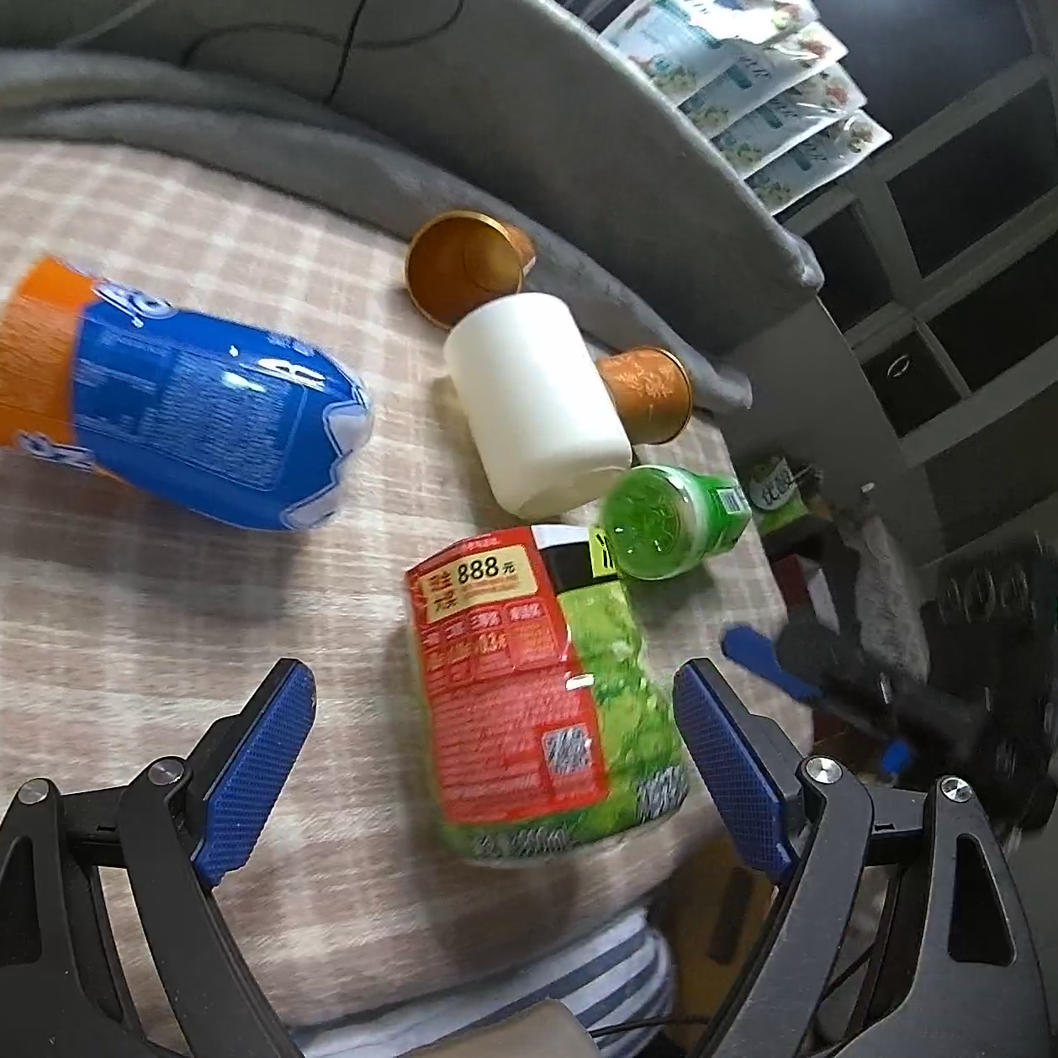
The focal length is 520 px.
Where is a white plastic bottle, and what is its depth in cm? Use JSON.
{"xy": [544, 421], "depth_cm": 21.8}
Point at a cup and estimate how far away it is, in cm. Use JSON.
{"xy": [647, 380], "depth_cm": 30.4}
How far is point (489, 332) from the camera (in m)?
0.231
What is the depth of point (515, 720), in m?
0.128
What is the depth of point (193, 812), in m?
0.063
